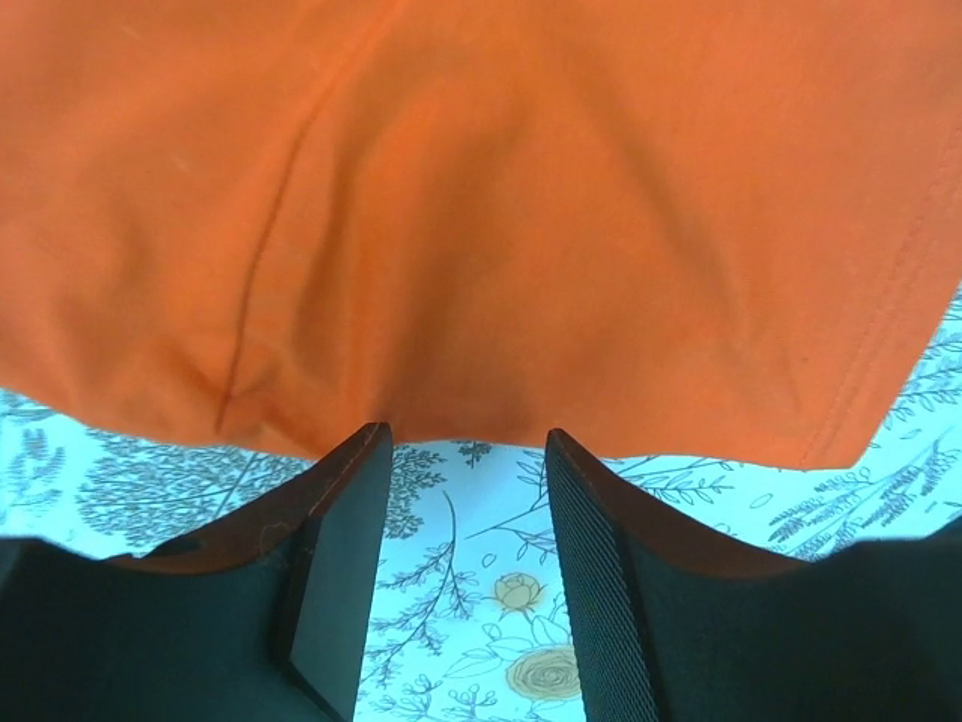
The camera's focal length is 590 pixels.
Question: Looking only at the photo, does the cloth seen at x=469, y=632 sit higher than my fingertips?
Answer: no

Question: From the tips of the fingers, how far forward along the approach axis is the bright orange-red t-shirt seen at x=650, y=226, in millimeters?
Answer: roughly 34 mm

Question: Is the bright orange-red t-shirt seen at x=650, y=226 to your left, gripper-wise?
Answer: no

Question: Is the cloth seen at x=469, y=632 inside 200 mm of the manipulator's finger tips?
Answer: yes

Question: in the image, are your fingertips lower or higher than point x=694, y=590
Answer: higher

